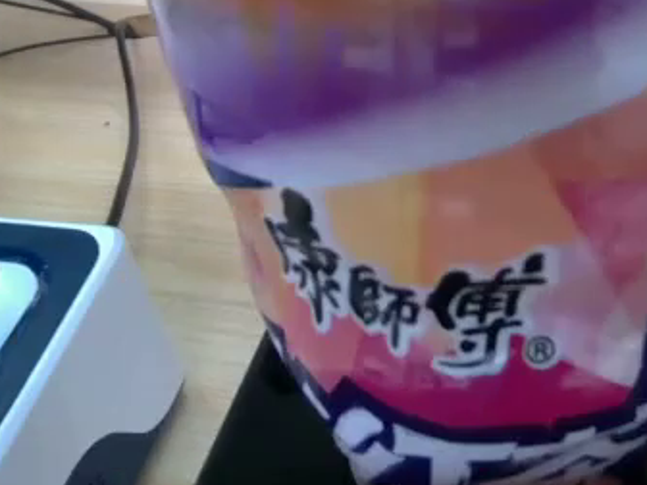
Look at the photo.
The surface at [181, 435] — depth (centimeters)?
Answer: 21.0 centimeters
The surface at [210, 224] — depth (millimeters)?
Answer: 300 millimeters
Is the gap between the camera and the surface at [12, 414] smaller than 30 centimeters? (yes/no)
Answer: yes
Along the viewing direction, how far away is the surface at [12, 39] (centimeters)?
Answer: 47.0 centimeters
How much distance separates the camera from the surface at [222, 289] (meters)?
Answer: 0.261 meters
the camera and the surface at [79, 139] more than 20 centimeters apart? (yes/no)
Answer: yes
